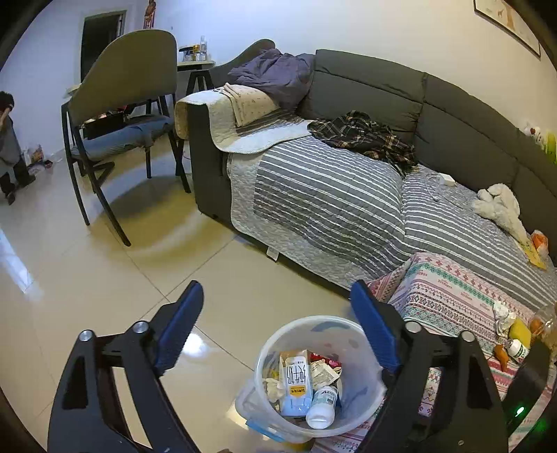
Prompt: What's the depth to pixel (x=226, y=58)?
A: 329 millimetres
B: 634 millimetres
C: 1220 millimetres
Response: C

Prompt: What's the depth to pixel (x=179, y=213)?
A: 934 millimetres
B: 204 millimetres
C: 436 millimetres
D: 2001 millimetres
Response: A

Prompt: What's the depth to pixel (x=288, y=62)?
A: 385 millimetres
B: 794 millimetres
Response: B

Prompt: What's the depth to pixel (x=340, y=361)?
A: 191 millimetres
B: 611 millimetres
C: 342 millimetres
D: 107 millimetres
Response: C

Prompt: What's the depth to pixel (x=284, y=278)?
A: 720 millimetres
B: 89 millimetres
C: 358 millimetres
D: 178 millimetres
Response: A

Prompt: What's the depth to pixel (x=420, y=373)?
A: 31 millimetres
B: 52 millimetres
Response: B

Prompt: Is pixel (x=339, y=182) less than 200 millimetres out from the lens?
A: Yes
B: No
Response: B

